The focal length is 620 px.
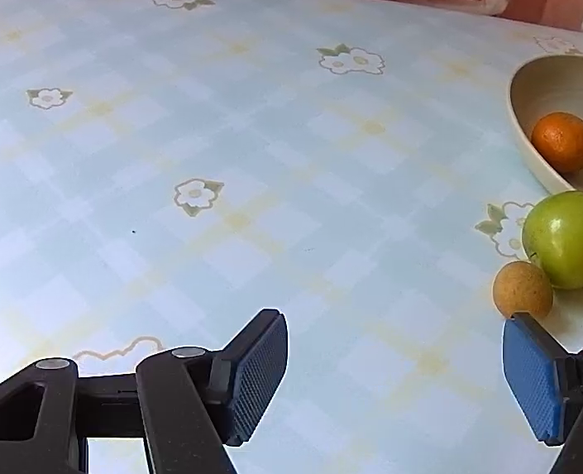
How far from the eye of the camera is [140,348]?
0.759ft

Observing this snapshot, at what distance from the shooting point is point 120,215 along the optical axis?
27.5cm

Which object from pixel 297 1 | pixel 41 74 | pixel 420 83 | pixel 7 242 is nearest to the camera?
pixel 7 242

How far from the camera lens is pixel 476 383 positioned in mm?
238

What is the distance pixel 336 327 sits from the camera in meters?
0.250

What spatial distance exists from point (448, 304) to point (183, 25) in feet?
0.843

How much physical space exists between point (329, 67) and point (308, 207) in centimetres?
12.9

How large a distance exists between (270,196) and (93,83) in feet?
0.435

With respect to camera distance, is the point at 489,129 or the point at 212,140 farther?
the point at 489,129

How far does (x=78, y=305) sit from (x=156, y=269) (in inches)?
1.47

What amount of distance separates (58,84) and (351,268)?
0.199m

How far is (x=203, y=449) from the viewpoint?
0.077 m

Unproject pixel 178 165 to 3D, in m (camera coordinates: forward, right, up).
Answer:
(0.303, -0.057, 0.035)

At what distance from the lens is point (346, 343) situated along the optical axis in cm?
24.5

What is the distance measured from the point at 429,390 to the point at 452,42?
11.68 inches

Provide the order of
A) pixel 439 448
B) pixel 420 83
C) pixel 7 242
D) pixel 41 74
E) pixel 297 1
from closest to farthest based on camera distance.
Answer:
pixel 439 448
pixel 7 242
pixel 41 74
pixel 420 83
pixel 297 1

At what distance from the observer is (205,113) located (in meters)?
0.333

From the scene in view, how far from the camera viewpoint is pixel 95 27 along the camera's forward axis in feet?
1.246

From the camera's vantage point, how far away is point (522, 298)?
0.249 metres

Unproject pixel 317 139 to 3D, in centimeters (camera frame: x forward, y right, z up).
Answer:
(33.1, 1.4, 5.2)

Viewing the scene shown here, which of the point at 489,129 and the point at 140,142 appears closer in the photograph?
the point at 140,142

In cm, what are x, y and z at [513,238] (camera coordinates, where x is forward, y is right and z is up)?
(29.8, 11.1, -0.2)
